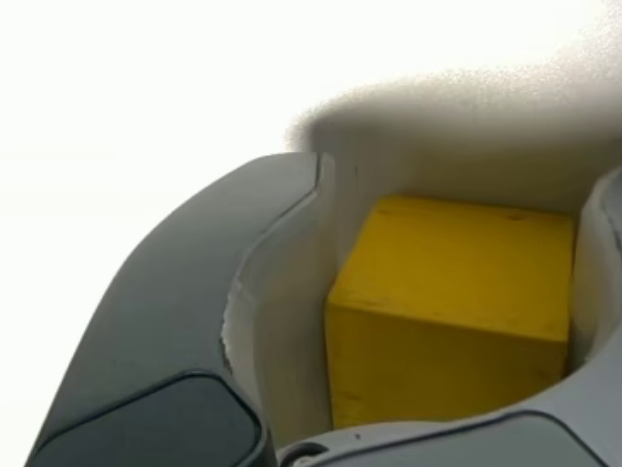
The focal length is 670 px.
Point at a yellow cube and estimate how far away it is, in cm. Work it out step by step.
Position in the image: (446, 310)
Endpoints: (327, 309), (567, 323)
Span in pixels = √((567 − 327)² + (323 − 309)²) = 240 px
Physical span ≈ 3.9 cm
Distance = focal length × physical span ÷ span in pixels = 670 × 3.9 ÷ 240 = 10.9 cm
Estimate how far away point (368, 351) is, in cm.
11.4
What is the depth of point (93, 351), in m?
0.08
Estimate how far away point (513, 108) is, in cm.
12.7
